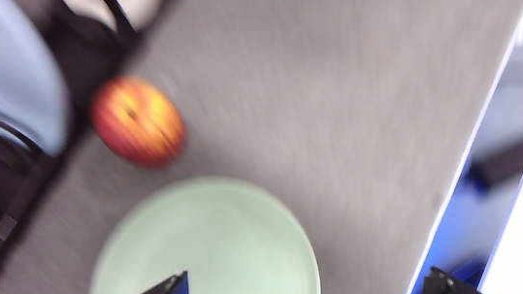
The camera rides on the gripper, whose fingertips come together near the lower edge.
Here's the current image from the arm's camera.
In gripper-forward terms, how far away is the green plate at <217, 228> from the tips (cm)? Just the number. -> 25.8
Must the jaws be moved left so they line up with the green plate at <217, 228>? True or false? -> True
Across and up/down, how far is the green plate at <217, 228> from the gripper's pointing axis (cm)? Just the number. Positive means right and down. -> [-8.4, 10.1]
